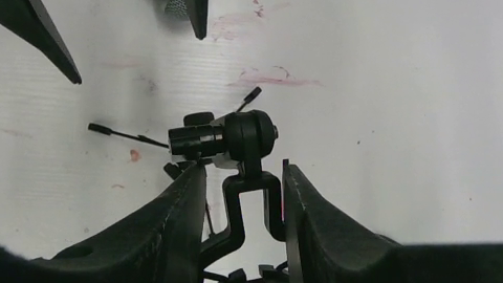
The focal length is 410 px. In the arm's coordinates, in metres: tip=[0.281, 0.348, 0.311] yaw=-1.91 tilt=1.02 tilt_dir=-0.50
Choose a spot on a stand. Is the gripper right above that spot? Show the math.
Stand: pixel (237, 136)
Going straight down, the gripper lands at: (243, 174)
Offset right in the image ≈ -0.005 m
Offset up in the image ≈ 0.012 m
Image right, in the arm's axes = (cos(yaw), sin(yaw)) = (cos(-1.91), sin(-1.91)) = (-0.333, -0.943)
Image up, in the arm's axes = (-sin(yaw), cos(yaw)) = (0.943, -0.333)
Move = offset right · image right + offset up · image up = -0.005 · (-0.333, -0.943) + 0.012 · (0.943, -0.333) = (0.013, 0.001) m
Goal = tip + move = (0.281, 0.348) + (0.013, 0.001) = (0.294, 0.349) m
Distance to move = √(0.013² + 0.001²) = 0.013 m
Lined up (within 0.02 m)? 0.013 < 0.02, so yes
